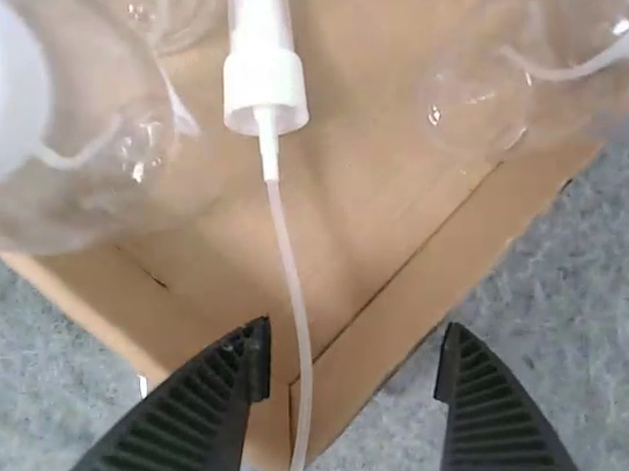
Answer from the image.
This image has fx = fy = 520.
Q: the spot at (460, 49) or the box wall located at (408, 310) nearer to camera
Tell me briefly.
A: It looks like the box wall located at (408, 310) is nearer.
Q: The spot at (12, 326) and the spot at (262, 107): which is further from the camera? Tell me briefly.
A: The spot at (12, 326) lies farther out.
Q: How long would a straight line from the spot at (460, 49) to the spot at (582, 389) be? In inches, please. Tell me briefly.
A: Around 5.0 inches, point to point.
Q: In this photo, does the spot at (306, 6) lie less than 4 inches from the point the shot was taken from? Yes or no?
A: no
